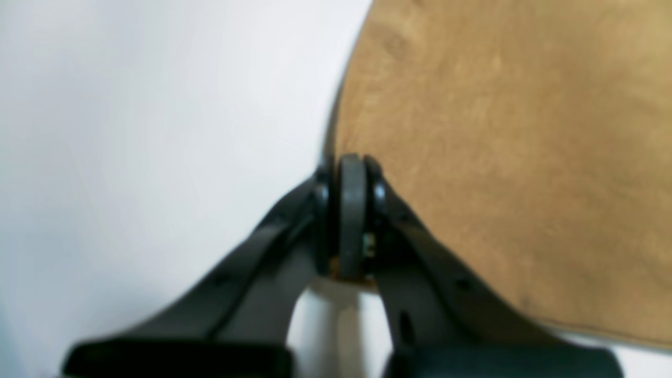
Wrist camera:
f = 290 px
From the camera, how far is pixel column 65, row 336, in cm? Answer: 11.4 centimeters
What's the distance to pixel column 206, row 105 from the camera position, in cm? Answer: 11.0 centimeters
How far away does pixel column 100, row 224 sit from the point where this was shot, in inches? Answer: 4.4 inches
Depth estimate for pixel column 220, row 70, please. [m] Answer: 0.110 meters
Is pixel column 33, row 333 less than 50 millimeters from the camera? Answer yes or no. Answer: No
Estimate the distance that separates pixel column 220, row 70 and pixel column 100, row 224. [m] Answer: 0.077 meters
